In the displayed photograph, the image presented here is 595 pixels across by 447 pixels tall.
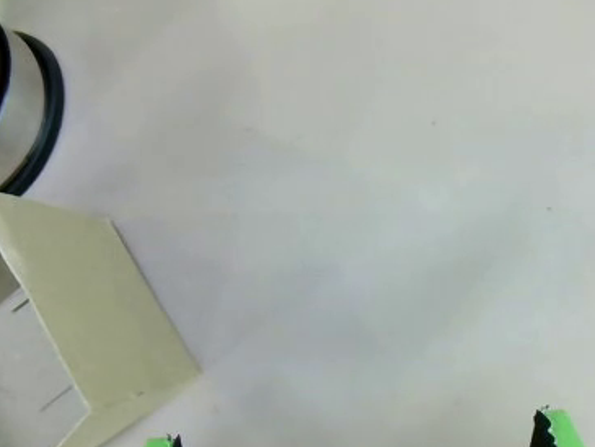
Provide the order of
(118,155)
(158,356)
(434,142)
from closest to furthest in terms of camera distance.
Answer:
(158,356)
(434,142)
(118,155)

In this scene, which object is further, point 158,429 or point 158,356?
point 158,429

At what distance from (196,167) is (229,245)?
0.127ft

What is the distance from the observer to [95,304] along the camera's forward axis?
0.647 feet

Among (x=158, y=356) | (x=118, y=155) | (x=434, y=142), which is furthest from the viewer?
(x=118, y=155)

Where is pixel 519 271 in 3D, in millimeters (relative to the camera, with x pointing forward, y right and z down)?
(225, 89, 18)

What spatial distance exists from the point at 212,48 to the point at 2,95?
0.325 ft

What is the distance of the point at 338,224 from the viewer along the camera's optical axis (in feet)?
0.795

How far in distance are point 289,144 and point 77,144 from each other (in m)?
0.105

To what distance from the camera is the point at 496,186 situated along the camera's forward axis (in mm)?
233

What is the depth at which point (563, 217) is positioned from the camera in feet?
0.740

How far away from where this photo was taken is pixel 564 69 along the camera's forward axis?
0.773ft

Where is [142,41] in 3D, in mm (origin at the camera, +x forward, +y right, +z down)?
(276, -76, -90)

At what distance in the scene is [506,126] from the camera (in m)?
0.236

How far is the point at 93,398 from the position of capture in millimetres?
160

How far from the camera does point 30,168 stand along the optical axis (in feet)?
0.890

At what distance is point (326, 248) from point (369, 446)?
0.270 ft

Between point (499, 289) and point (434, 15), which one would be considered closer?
point (499, 289)

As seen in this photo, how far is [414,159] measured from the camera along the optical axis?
0.791 ft

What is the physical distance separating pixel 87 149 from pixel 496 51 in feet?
0.632

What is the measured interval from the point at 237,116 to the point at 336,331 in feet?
0.339

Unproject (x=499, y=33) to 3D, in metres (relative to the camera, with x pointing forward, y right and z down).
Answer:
(0.244, 0.088, -0.086)
